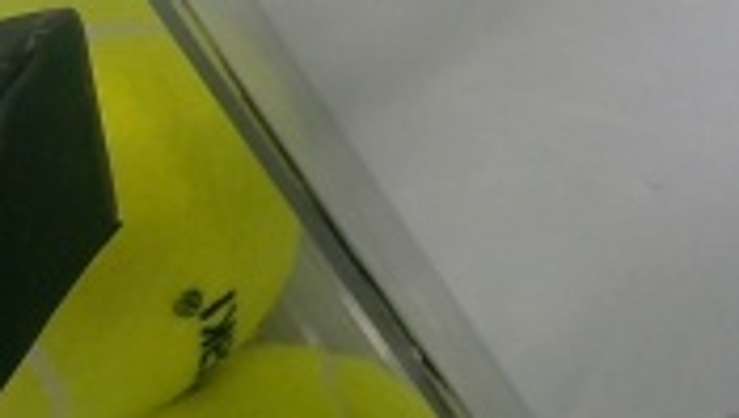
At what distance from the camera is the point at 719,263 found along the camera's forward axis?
0.622ft

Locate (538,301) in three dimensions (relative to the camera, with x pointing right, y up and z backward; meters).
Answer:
(0.034, -0.018, -0.183)

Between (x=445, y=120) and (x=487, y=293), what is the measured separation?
0.04 metres

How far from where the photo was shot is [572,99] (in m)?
0.18

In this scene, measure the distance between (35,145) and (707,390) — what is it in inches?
5.87

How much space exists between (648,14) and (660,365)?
74 millimetres

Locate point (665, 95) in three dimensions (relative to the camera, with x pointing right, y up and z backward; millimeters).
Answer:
(63, 24, -189)

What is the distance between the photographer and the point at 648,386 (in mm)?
186

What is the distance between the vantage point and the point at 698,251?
0.19 m

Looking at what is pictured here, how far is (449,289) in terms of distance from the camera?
0.18 metres

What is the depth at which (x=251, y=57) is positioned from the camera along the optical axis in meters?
0.17

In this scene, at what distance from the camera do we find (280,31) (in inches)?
6.94

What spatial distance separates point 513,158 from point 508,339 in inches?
1.40

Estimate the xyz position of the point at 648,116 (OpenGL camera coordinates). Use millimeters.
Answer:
(59, 19, -188)

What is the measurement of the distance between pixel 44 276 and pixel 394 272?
0.10m

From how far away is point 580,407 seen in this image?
0.601ft

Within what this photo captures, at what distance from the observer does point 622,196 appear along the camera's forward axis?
0.19m

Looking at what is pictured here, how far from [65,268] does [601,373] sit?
0.12 meters
